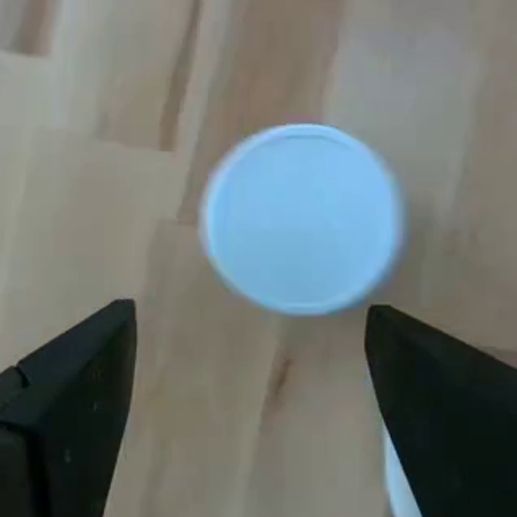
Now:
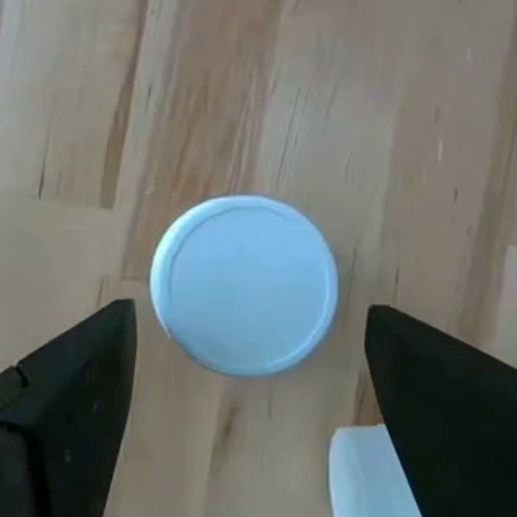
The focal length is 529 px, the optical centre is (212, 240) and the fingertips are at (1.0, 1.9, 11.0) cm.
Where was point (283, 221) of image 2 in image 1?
[345, 150]
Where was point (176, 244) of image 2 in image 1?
[227, 172]
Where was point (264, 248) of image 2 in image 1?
[322, 179]
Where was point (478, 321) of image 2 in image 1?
out of view
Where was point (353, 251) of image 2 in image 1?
[429, 198]
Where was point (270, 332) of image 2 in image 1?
[326, 274]
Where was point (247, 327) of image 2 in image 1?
[300, 262]
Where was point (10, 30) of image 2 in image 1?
out of view
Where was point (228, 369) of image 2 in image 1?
[283, 308]
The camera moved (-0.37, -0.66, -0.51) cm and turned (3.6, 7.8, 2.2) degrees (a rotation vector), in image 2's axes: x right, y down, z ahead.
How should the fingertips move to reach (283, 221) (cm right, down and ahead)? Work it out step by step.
Same point in image 1: (345, 150)
Lens distortion: small
Corrected for the turn = (345, 150) rotated by (-3.6, -7.8, -2.2) degrees = (267, 182)
Disparity in y = 182 − 221 = -39 px
Pixels from centre = 182 − 240 = -58 px
Depth = (focal length × move down − pixels from centre × move ahead) ÷ disparity = (529 × (-0.66) − (-58) × (-0.51)) ÷ (-39) = (-349.14 − 29.58) ÷ (-39) = -378.72 ÷ (-39) = 9.7 cm
Right of the camera = (x − centre x) × depth ÷ focal length = (283 − 212) × 9.7 ÷ 529 = 1.3 cm
Down from the camera = (y − centre y) × depth ÷ focal length = (221 − 240) × 9.7 ÷ 529 = -0.3 cm
From the fingertips = (right, down, depth) − fingertips = (1.3, -0.3, 9.7) − (1.0, 1.9, 11.0) = (0.3, -2.2, -1.3) cm
Between the fingers? no
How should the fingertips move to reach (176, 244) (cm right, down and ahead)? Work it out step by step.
Same point in image 1: (227, 172)
Lens distortion: small
Corrected for the turn = (227, 172) rotated by (-3.6, -7.8, -2.2) degrees = (153, 206)
Disparity in y = 206 − 244 = -38 px
Pixels from centre = 206 − 240 = -34 px
Depth = (focal length × move down − pixels from centre × move ahead) ÷ disparity = (529 × (-0.66) − (-34) × (-0.51)) ÷ (-38) = (-349.14 − 17.34) ÷ (-38) = -366.48 ÷ (-38) = 9.6 cm
Right of the camera = (x − centre x) × depth ÷ focal length = (176 − 212) × 9.6 ÷ 529 = -0.7 cm
Down from the camera = (y − centre y) × depth ÷ focal length = (244 − 240) × 9.6 ÷ 529 = 0.1 cm
From the fingertips = (right, down, depth) − fingertips = (-0.7, 0.1, 9.6) − (1.0, 1.9, 11.0) = (-1.7, -1.8, -1.4) cm
Between the fingers? no
